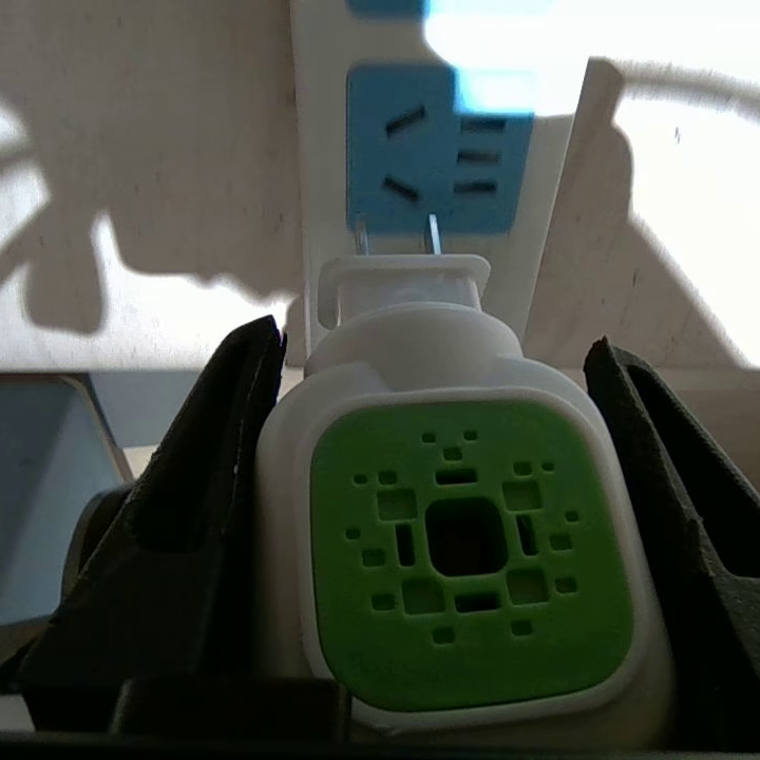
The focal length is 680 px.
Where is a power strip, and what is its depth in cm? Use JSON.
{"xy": [417, 151], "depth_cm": 12.8}
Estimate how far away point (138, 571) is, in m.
0.075
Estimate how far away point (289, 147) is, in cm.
14.9
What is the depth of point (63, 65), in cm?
13.5
